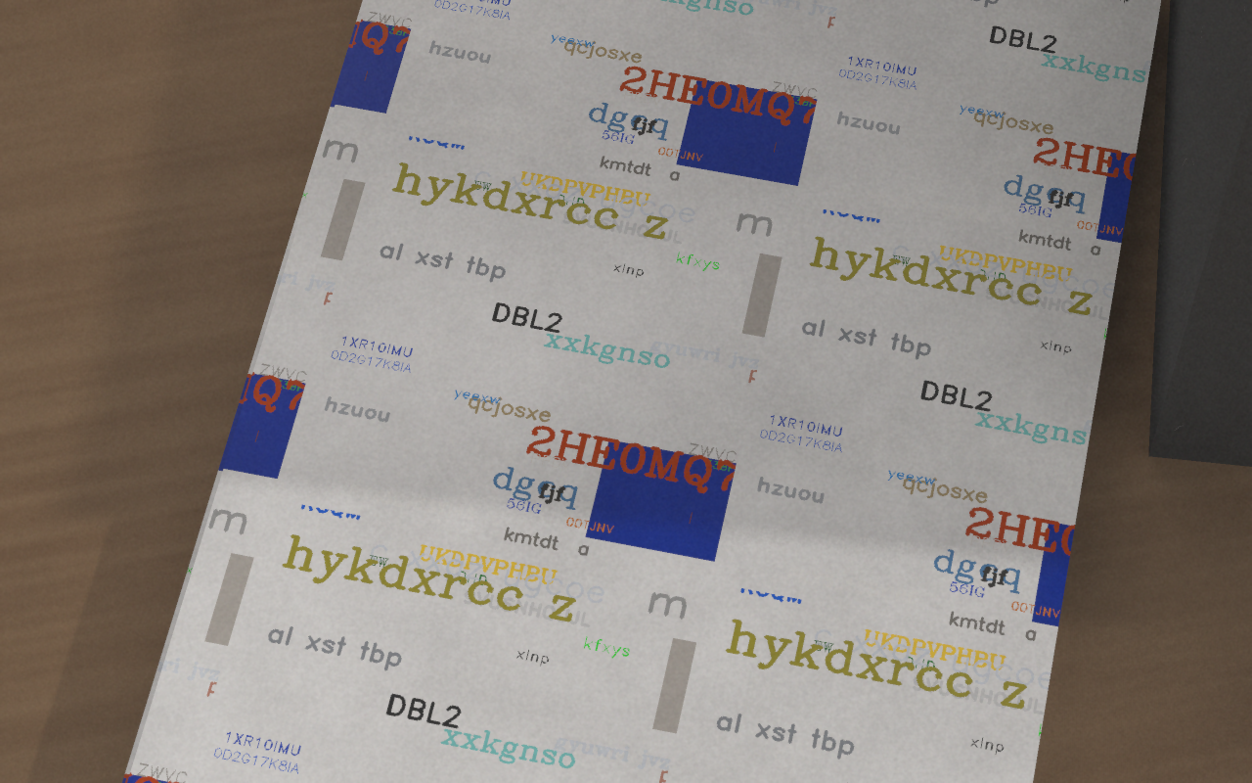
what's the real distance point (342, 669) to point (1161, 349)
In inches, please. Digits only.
5.7
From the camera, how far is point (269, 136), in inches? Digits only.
22.4
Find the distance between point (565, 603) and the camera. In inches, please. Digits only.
20.1
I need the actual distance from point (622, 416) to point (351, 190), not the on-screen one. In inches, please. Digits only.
2.5
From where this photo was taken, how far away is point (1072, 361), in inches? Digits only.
20.9
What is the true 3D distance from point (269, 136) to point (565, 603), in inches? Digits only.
4.4
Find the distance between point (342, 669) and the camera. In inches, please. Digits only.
19.9
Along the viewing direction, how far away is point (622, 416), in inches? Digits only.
20.8
